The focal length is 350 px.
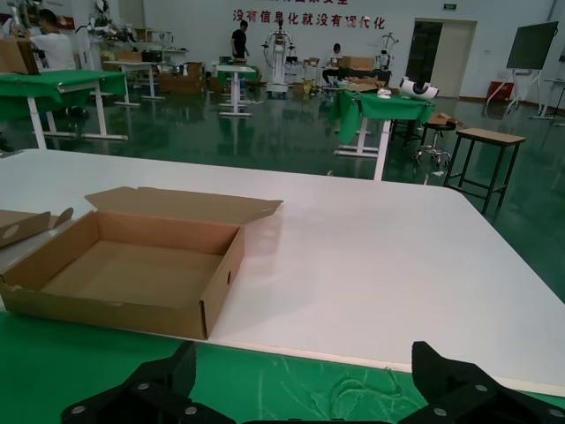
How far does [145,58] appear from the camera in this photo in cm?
582.6

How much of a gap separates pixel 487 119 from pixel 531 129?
0.672 metres

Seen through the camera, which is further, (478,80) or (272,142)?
(478,80)

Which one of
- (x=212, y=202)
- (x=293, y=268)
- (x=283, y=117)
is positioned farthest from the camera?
(x=283, y=117)

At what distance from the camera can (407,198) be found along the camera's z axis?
0.800 metres

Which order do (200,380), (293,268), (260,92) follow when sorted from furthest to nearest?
(260,92), (293,268), (200,380)

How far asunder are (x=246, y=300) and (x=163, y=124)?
4.672 m

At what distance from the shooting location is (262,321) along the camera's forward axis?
1.406 ft

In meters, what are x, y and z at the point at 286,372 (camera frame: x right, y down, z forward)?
(0.002, 0.166, 0.362)

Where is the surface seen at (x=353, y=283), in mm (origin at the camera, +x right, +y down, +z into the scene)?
(101, 101, 508)

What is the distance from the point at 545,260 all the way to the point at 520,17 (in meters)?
6.383

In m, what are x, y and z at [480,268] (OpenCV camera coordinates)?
(0.319, 0.089, 0.558)

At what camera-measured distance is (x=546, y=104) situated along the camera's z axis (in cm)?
610.2

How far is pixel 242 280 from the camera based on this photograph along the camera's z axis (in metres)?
0.508

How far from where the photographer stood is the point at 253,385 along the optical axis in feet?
1.129

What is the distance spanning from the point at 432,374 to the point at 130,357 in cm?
33.1

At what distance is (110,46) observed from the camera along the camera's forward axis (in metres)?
5.641

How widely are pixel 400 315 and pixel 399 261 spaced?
137 mm

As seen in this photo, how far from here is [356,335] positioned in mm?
412

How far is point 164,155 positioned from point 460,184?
9.432 ft

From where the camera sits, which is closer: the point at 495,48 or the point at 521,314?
the point at 521,314

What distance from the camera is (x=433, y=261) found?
1.875 feet

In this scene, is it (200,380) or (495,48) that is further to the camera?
(495,48)
